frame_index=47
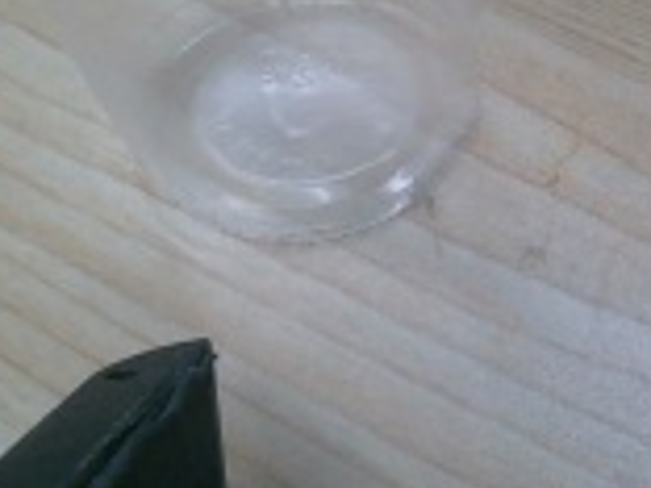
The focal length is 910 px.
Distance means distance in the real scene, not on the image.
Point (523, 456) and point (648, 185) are 4.3cm apart.
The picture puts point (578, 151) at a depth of 12.6cm.
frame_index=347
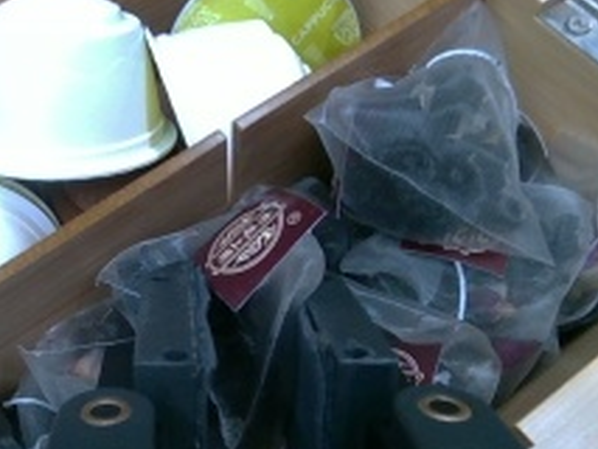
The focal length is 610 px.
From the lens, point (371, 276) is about 12.5cm away.
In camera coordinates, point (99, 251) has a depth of 10.9cm.
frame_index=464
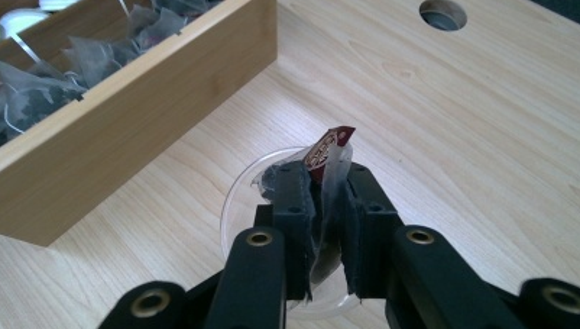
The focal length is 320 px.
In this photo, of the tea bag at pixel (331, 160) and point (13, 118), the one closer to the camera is the tea bag at pixel (331, 160).
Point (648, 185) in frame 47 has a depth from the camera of 12.0cm.
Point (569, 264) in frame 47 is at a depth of 11.5cm.
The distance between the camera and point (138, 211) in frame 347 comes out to 11.0cm.
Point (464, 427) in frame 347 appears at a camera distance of 6.8cm.
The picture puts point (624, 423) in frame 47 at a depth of 10.2cm.
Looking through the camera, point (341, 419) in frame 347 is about 7.5cm away.
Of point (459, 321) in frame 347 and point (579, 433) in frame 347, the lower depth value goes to point (579, 433) in frame 347.
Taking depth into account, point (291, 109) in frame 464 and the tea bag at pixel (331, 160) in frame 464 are 17.5cm apart.
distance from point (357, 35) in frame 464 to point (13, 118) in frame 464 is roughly 27.5cm
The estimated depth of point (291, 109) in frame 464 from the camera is 26.5cm.
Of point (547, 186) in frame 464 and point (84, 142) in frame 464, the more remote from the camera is point (547, 186) in frame 464.
